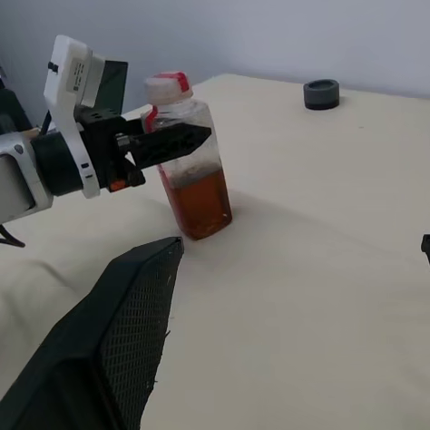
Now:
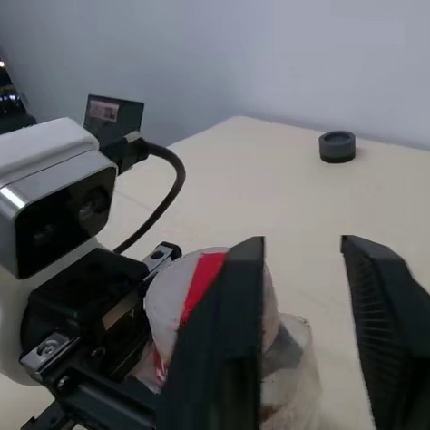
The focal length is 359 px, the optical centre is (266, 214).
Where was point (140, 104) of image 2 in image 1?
[124, 64]
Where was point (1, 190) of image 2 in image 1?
moved
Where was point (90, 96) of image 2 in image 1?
hidden
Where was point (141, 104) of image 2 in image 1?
[125, 64]
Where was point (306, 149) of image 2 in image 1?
[291, 99]
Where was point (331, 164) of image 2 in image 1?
[316, 111]
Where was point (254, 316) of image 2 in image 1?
on the gripper
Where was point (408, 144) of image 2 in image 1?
[390, 92]
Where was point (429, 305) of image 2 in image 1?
on the gripper
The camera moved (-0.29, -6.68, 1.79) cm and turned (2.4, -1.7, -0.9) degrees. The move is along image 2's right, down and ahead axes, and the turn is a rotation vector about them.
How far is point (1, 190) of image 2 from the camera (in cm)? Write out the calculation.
In image 1: it moved, so can't triangulate
Depth by eye ≈ 10.5 cm
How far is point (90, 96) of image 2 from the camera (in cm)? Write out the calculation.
In image 1: hidden, so can't triangulate
Depth by eye ≈ 98.1 cm
